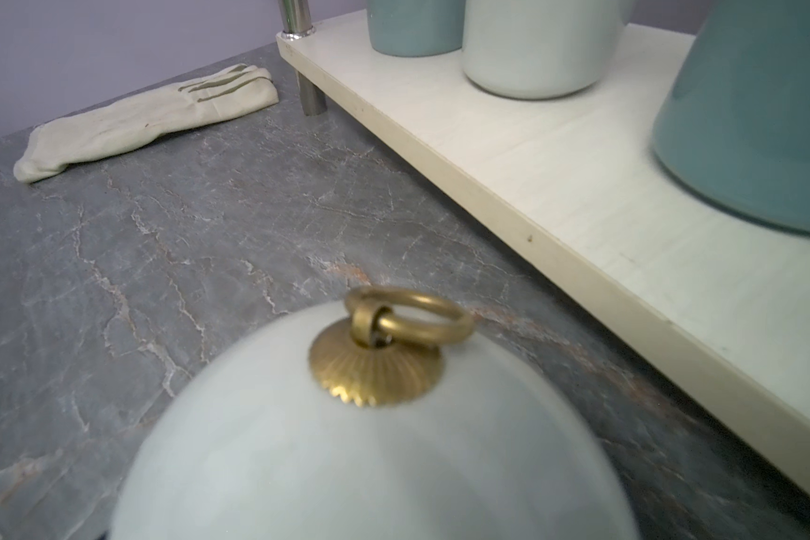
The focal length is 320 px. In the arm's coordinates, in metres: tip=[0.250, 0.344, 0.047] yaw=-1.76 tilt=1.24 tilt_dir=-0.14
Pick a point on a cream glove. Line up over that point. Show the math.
Cream glove: pixel (95, 134)
Spot straight below the gripper: (375, 469)
Gap right in the picture ≈ -0.272 m
Gap up in the picture ≈ 0.265 m
Picture right, in the arm's axes = (cos(yaw), sin(yaw)) = (cos(-1.76), sin(-1.76)) = (-0.188, -0.982)
Picture up, in the arm's axes = (-sin(yaw), cos(yaw)) = (0.982, -0.188)
Move = gap right × picture right + gap up × picture up = -0.272 × (-0.188, -0.982) + 0.265 × (0.982, -0.188) = (0.311, 0.217) m
Target = tip + move = (0.250, 0.344) + (0.311, 0.217) = (0.561, 0.561) m
Length of the move = √(0.311² + 0.217²) = 0.379 m
Lined up to begin with (within 0.02 m)? 0.379 ≥ 0.02, so no
